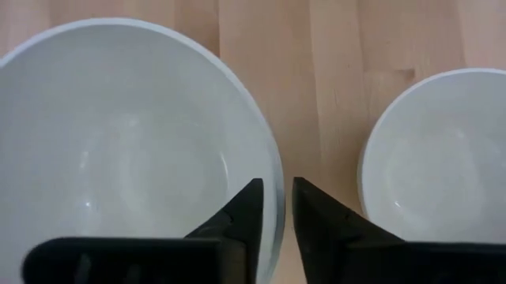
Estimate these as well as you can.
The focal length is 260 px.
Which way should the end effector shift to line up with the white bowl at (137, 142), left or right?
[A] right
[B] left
B
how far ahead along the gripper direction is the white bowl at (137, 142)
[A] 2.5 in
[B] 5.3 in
A
